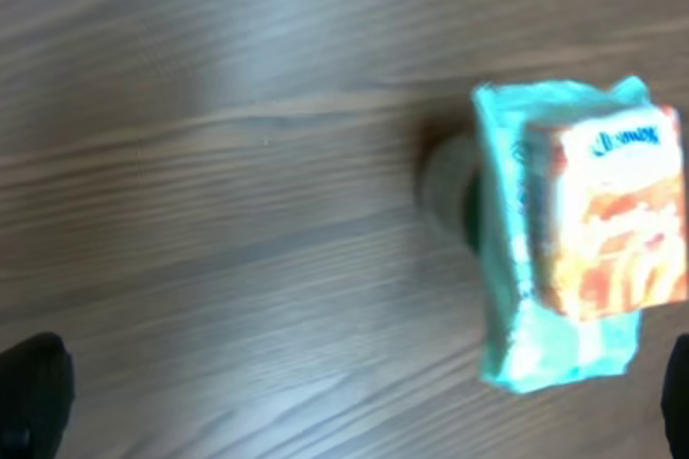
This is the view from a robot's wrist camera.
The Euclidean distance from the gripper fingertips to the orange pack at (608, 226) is 14 centimetres.
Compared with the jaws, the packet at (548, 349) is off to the right.
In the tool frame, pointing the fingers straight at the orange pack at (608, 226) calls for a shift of 9 centimetres right and 4 centimetres down.
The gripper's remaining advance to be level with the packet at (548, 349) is 10 centimetres.
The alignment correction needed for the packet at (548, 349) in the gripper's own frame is 8 centimetres right and 9 centimetres down.
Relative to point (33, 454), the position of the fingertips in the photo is higher.
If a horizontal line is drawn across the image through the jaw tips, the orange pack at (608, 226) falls above it.
